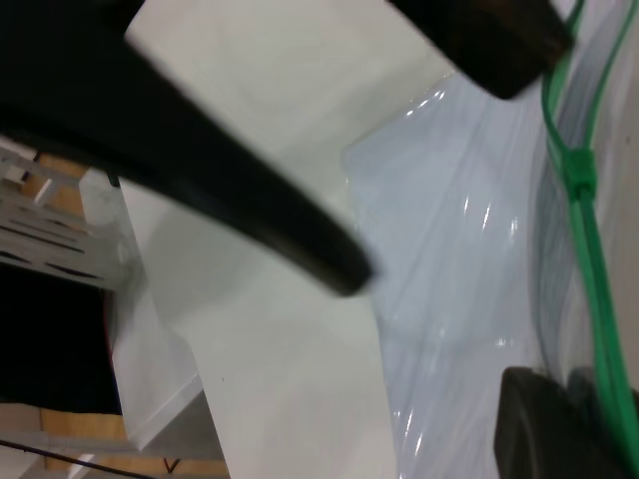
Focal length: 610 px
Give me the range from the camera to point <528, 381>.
11.5 centimetres

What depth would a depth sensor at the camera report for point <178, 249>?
52.7 centimetres

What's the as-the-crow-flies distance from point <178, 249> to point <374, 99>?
22.3 centimetres

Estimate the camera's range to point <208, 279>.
48.6 centimetres

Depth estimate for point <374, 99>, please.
41.0 centimetres

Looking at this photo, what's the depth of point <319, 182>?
42.5 centimetres

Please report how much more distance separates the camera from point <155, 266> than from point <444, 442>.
23.6 centimetres

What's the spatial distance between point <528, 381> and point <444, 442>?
21.1 centimetres

